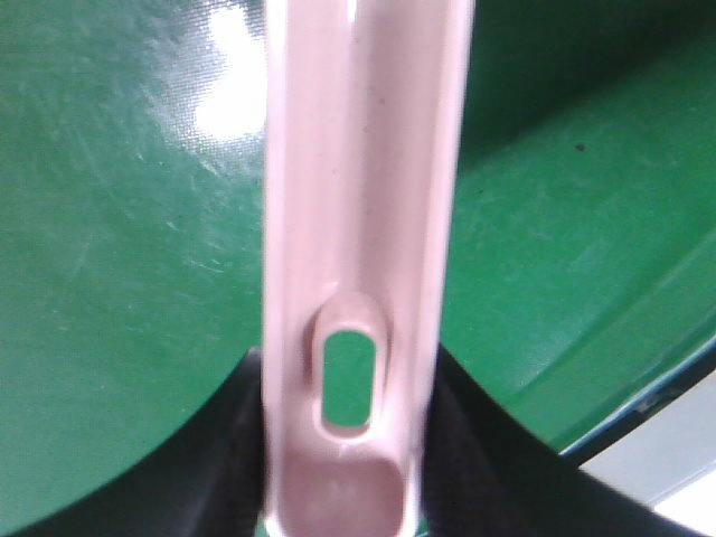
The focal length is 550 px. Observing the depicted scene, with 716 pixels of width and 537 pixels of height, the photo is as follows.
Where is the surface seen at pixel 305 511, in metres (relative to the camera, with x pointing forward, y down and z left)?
(0.104, 0.050, 0.007)

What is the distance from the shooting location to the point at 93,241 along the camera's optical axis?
8.20 inches

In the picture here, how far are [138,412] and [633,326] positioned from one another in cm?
22.0

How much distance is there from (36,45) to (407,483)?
16.1 cm

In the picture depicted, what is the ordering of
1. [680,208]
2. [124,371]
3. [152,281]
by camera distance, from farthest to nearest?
[124,371], [152,281], [680,208]

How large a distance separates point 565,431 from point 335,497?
0.585ft

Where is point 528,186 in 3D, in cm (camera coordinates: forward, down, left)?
(17.7, -1.8, -6.0)

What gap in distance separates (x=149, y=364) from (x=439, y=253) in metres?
0.182

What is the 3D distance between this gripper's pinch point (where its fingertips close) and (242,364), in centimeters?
2.6

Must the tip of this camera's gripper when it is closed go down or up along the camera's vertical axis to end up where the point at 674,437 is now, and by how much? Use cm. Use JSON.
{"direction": "down", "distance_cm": 4.4}

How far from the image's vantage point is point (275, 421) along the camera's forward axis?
0.345ft

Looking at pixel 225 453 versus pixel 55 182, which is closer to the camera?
pixel 225 453

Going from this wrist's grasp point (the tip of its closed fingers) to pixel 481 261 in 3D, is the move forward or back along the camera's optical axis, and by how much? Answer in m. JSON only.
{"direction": "forward", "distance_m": 0.075}

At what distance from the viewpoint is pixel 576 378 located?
0.226 metres

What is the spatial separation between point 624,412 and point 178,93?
21.6 cm

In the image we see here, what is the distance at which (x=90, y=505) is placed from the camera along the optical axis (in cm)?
6.7

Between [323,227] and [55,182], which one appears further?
[55,182]

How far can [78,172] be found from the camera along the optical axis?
0.631 feet

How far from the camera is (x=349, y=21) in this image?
10.9 cm

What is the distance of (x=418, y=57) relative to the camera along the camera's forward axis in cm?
10.7

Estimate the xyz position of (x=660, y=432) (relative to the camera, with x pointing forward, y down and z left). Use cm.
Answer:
(21.7, 7.4, -12.4)

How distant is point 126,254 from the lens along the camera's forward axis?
0.210 meters

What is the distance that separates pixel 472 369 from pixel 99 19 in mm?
181

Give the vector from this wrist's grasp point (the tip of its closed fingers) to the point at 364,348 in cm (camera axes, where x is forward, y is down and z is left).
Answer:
(9.3, 1.1, -0.8)

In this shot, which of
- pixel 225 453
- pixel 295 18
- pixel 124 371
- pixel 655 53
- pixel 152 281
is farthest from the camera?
pixel 124 371

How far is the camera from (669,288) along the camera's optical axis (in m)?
0.196

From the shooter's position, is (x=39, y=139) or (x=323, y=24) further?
(x=39, y=139)
